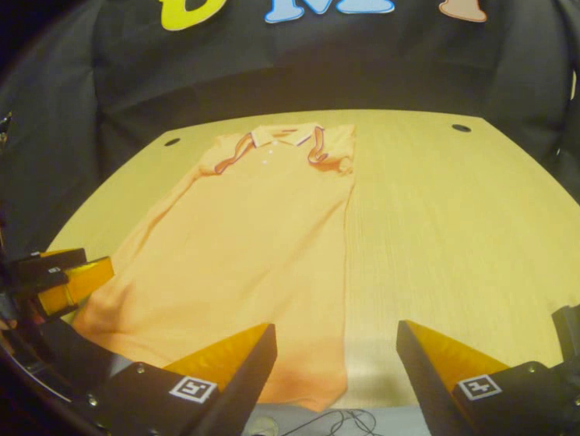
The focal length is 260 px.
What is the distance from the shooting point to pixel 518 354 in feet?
0.404

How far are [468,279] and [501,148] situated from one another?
0.444m

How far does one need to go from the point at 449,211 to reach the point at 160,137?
2.983 ft

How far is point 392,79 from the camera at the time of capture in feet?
1.829

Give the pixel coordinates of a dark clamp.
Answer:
(573,323)

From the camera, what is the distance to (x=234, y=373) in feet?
0.296

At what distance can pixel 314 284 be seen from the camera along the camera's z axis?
249mm

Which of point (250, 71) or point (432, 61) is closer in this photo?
point (432, 61)

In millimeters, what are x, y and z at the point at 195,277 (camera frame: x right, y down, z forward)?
(-118, 79, 280)

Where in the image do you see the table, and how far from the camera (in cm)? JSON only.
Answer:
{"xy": [476, 249], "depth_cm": 23.3}

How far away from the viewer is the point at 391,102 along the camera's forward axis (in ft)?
2.024

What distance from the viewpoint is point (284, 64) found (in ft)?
1.907

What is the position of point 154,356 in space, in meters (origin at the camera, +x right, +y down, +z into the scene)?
(-0.157, 0.164, 0.200)

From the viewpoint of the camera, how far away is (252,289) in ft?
0.844

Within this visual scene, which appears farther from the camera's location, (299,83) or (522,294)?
(299,83)

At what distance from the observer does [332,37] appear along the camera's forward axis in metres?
0.492

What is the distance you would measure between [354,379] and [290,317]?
0.091 metres

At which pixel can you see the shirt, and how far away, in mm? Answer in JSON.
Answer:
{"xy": [250, 249], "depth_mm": 303}

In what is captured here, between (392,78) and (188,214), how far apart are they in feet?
2.114

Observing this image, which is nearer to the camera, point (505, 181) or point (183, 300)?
point (183, 300)
